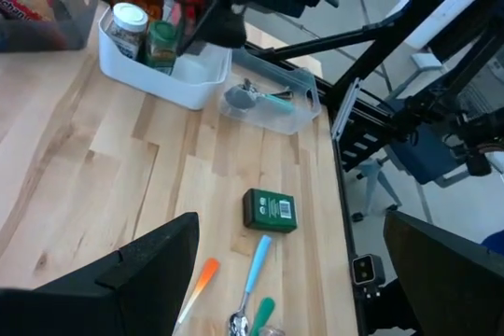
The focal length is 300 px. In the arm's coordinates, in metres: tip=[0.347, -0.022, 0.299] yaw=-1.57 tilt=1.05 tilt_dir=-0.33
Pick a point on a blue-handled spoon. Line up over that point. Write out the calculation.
Blue-handled spoon: pixel (239, 321)
Spot straight below the gripper: (139, 329)
Error right in the picture ~ 0.119 m
Error up in the picture ~ 0.016 m
Picture right, in the arm's axes = (cos(yaw), sin(yaw)) = (cos(-1.57), sin(-1.57)) = (0.001, -1.000)
Picture up, in the arm's axes = (-sin(yaw), cos(yaw)) = (1.000, 0.001)
Move = error right * picture right + error up * picture up = 0.119 * (0.001, -1.000) + 0.016 * (1.000, 0.001) = (0.016, -0.119) m
New position = tip + move = (0.347, -0.022) + (0.016, -0.119) = (0.363, -0.141) m
Distance to move = sqrt(0.016**2 + (-0.119)**2) = 0.120 m
Lined up already (within 0.02 m)? 0.120 >= 0.02, so no
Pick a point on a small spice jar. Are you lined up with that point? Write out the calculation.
Small spice jar: pixel (127, 27)
Spot straight below the gripper: (139, 329)
Error right in the picture ~ -0.116 m
Error up in the picture ~ 0.349 m
Picture right, in the arm's axes = (cos(yaw), sin(yaw)) = (cos(-1.57), sin(-1.57)) = (0.001, -1.000)
Picture up, in the arm's axes = (-sin(yaw), cos(yaw)) = (1.000, 0.001)
Move = error right * picture right + error up * picture up = -0.116 * (0.001, -1.000) + 0.349 * (1.000, 0.001) = (0.349, 0.116) m
New position = tip + move = (0.347, -0.022) + (0.349, 0.116) = (0.696, 0.094) m
Distance to move = sqrt(0.349**2 + 0.116**2) = 0.368 m
Lined up (within 0.02 m)? 0.368 >= 0.02, so no
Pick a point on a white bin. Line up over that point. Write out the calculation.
White bin: pixel (187, 88)
Spot straight below the gripper: (139, 329)
Error right in the picture ~ -0.015 m, after correcting for the viewing angle (in raw pixels, the point is right of the landing spot)
Error up in the picture ~ 0.332 m
Picture right, in the arm's axes = (cos(yaw), sin(yaw)) = (cos(-1.57), sin(-1.57)) = (0.001, -1.000)
Picture up, in the arm's axes = (-sin(yaw), cos(yaw)) = (1.000, 0.001)
Move = error right * picture right + error up * picture up = -0.015 * (0.001, -1.000) + 0.332 * (1.000, 0.001) = (0.332, 0.015) m
New position = tip + move = (0.347, -0.022) + (0.332, 0.015) = (0.679, -0.007) m
Distance to move = sqrt(0.332**2 + 0.015**2) = 0.332 m
Lined up already (within 0.02 m)? 0.332 >= 0.02, so no
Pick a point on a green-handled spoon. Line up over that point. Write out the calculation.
Green-handled spoon: pixel (268, 304)
Spot straight below the gripper: (139, 329)
Error right in the picture ~ 0.165 m
Error up in the picture ~ 0.041 m
Picture right, in the arm's axes = (cos(yaw), sin(yaw)) = (cos(-1.57), sin(-1.57)) = (0.001, -1.000)
Picture up, in the arm's axes = (-sin(yaw), cos(yaw)) = (1.000, 0.001)
Move = error right * picture right + error up * picture up = 0.165 * (0.001, -1.000) + 0.041 * (1.000, 0.001) = (0.041, -0.165) m
New position = tip + move = (0.347, -0.022) + (0.041, -0.165) = (0.388, -0.187) m
Distance to move = sqrt(0.041**2 + (-0.165)**2) = 0.170 m
Lined up already (within 0.02 m)? 0.170 >= 0.02, so no
